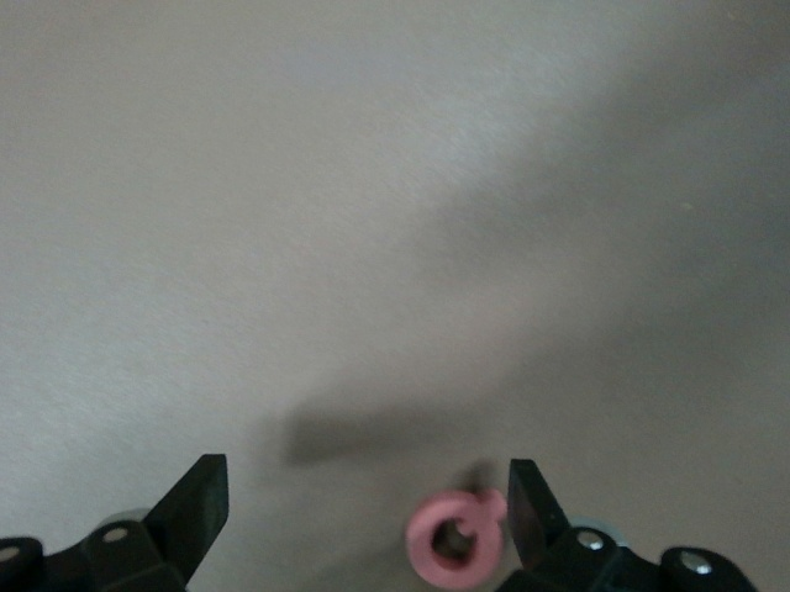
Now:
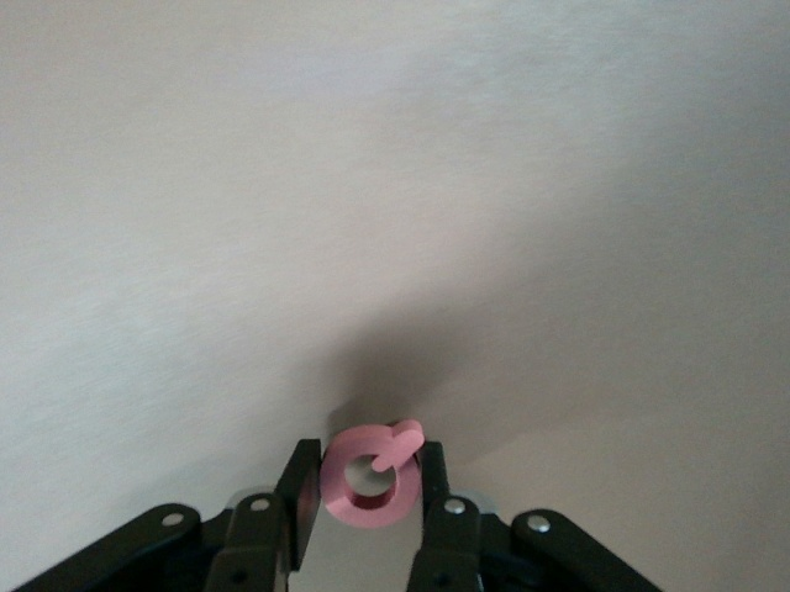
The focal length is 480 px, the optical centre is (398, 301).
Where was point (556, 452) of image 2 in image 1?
[315, 471]
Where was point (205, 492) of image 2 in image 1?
out of view
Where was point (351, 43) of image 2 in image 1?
[140, 86]
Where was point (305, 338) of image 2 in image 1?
[77, 340]
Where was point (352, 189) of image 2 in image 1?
[131, 207]
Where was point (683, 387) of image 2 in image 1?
[440, 412]
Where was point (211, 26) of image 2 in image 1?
[20, 64]
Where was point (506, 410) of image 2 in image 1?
[266, 424]
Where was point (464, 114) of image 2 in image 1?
[234, 148]
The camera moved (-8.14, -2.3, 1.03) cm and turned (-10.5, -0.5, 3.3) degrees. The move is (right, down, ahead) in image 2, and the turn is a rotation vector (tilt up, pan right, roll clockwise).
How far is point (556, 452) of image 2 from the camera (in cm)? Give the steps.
In image 1: (315, 471)
Lens distortion: small
With the camera's turn undone = (315, 471) rotated by (10.5, 0.5, -3.3) degrees = (330, 381)
Disparity in x = 330 − 556 = -226 px
Pixels from centre = 330 − 398 = -68 px
Depth = (focal length × move right − pixels from centre × move ahead) ÷ disparity = (480 × (-8.14) − (-68) × 1.03) ÷ (-226) = (-3907.2 − (-70.04)) ÷ (-226) = -3837.16 ÷ (-226) = 17.0 cm
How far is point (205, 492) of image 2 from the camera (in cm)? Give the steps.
In image 1: out of view, so can't triangulate
Estimated depth ≈ 17.0 cm
